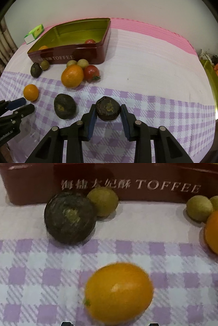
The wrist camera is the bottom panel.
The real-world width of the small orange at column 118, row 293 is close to 0.04 meters.
